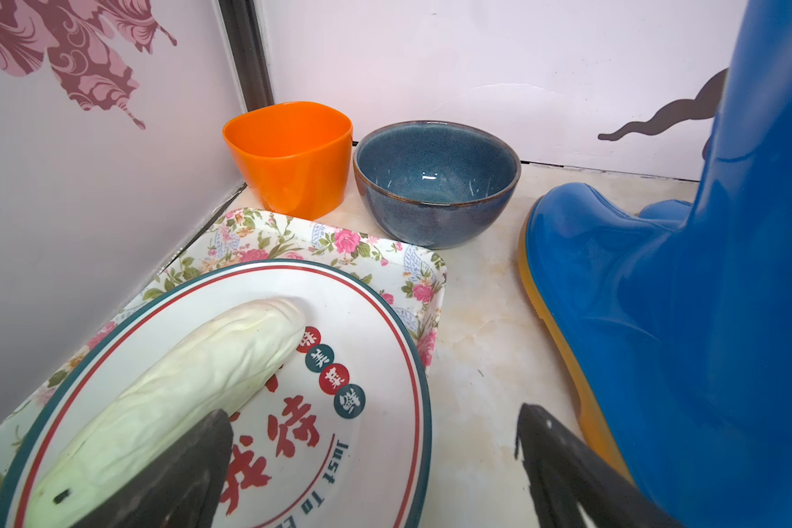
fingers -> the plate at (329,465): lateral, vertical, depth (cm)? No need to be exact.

left by 2 cm, down by 6 cm, forward by 3 cm

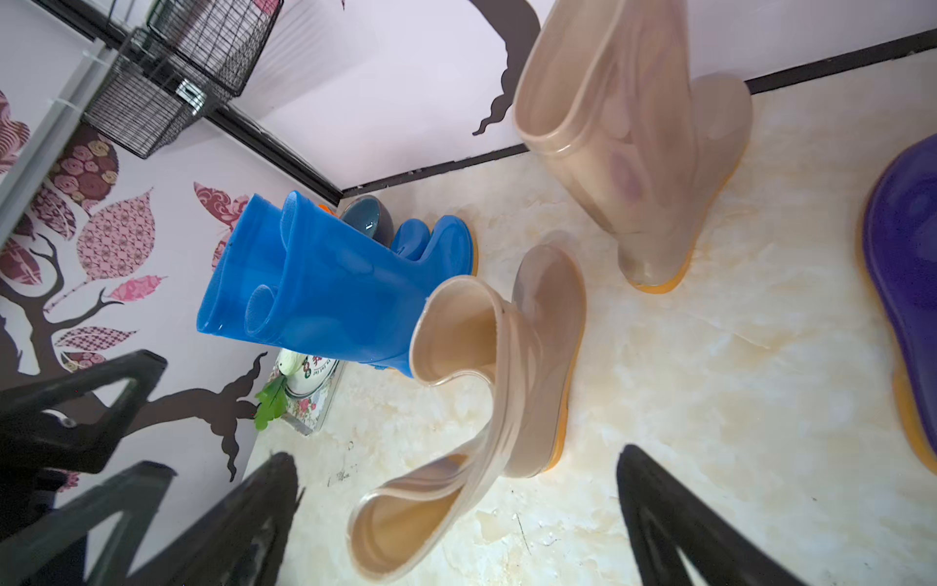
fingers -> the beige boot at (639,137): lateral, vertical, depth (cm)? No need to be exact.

right by 11 cm, up by 7 cm, forward by 16 cm

